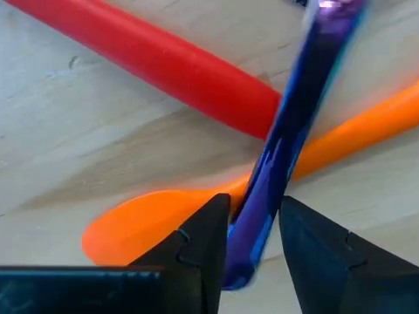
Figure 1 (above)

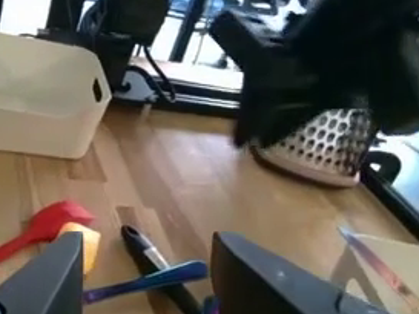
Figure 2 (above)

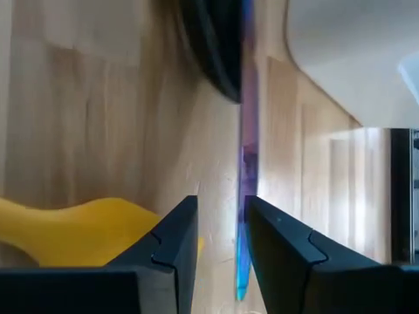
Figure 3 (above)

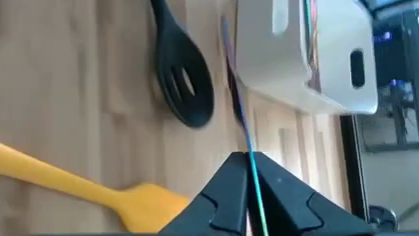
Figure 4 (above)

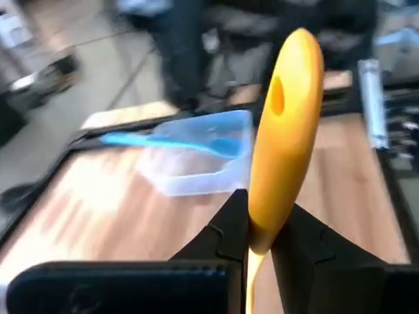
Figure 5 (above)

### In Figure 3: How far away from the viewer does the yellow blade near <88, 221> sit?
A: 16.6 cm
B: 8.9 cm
B

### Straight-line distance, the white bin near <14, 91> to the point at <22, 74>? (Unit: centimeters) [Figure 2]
2.3 cm

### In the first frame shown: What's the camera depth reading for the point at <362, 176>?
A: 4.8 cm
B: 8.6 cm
B

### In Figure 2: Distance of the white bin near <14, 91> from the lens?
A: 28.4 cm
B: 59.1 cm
B

